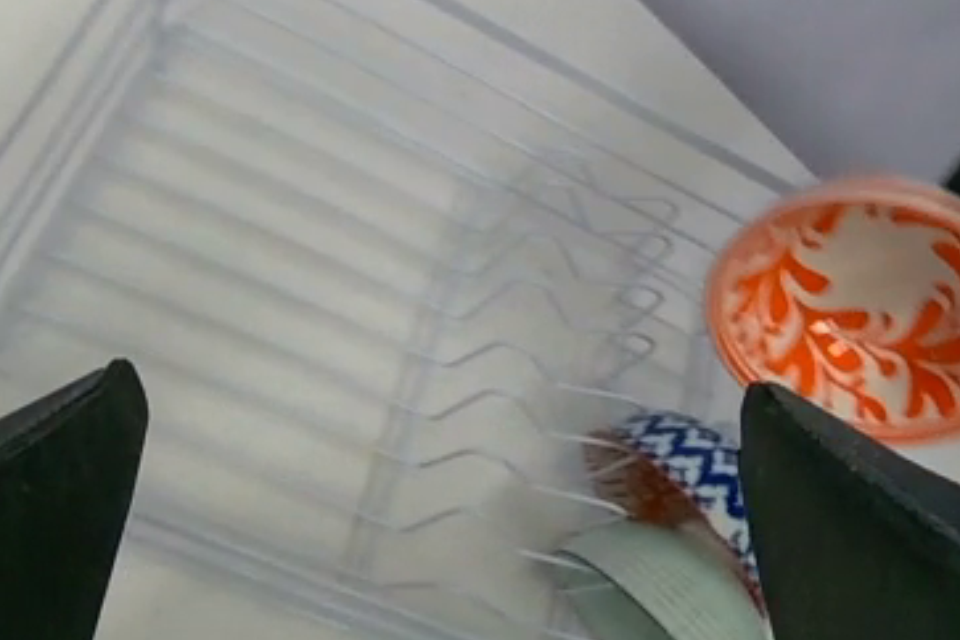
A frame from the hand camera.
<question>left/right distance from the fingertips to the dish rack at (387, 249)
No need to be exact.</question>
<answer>left by 5 cm</answer>
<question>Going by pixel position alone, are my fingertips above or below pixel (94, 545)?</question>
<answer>above</answer>
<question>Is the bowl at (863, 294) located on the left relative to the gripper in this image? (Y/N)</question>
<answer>N</answer>
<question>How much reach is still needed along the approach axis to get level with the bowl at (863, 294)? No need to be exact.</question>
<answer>14 cm</answer>
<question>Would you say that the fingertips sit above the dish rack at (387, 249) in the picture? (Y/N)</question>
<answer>N</answer>
